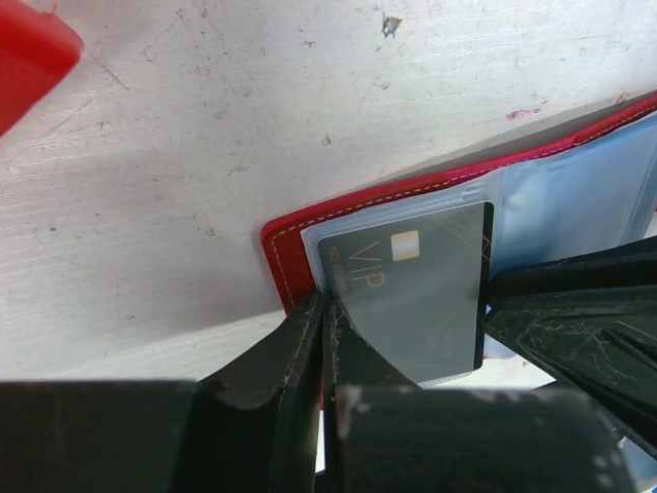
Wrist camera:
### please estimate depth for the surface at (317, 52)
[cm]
I'd say 10.3 cm.

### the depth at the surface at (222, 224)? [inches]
Roughly 4.8 in.

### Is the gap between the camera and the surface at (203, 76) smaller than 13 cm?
Yes.

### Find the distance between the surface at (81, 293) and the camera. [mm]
120 mm from the camera.

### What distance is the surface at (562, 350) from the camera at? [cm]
13.8 cm, roughly.

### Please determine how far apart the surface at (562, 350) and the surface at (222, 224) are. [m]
It comes to 0.111 m.

